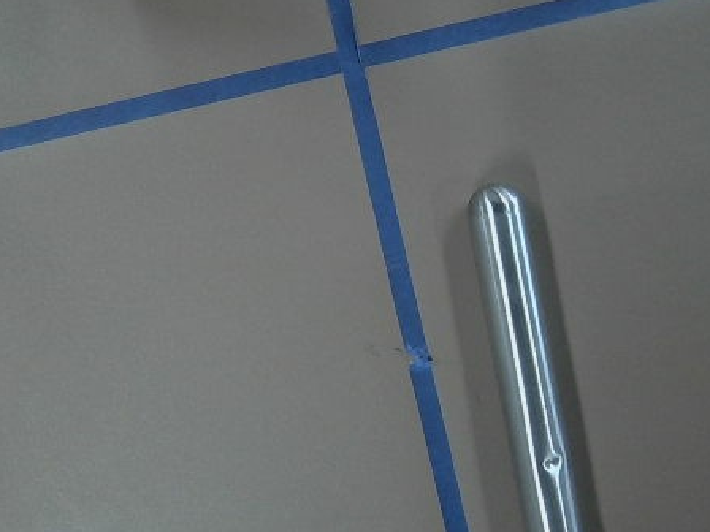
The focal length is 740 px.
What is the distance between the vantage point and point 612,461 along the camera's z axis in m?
0.337

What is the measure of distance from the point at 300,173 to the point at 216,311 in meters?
0.072

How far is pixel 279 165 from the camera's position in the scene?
1.068 ft

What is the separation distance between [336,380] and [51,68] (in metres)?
0.187

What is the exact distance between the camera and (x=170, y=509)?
33.9cm

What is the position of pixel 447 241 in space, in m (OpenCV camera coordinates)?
(0.041, -0.011, 0.328)

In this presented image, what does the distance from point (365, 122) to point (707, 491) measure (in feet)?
0.747

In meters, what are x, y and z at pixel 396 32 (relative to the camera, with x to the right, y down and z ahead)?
(0.018, -0.102, 0.320)

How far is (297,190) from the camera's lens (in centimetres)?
32.6

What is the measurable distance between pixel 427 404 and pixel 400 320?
4.0 centimetres

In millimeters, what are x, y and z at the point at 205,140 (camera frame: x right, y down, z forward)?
(-66, -56, 325)

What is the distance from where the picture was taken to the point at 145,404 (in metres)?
0.335

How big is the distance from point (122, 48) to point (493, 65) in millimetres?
163

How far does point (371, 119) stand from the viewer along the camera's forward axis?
32.4cm

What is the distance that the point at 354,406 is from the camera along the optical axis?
13.18 inches

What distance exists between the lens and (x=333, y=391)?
33.4cm

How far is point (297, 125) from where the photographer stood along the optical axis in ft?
1.063

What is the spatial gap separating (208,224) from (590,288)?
173 mm
